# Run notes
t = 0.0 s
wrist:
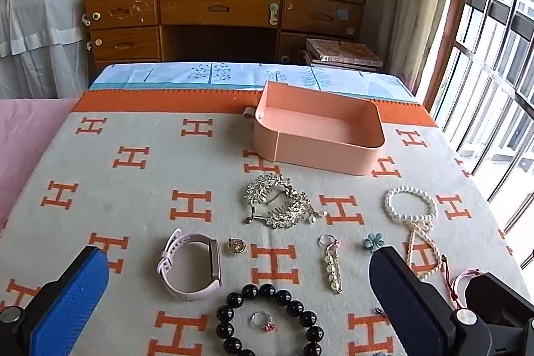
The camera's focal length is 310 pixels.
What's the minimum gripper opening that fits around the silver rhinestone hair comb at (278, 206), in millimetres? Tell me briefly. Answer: Somewhere near 76 mm.
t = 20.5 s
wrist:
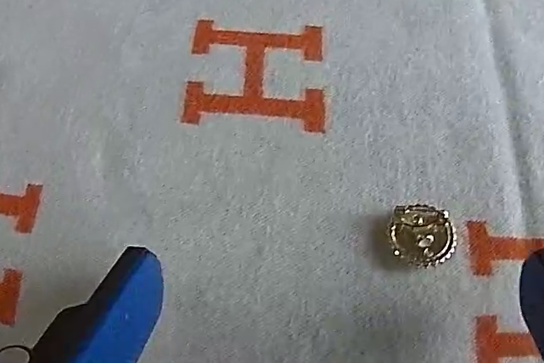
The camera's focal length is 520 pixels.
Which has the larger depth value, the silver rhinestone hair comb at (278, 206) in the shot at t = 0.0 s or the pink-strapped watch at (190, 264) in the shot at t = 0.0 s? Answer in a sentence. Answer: I think the silver rhinestone hair comb.
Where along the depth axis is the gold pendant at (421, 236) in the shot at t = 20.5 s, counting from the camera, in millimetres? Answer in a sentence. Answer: That's 138 mm.
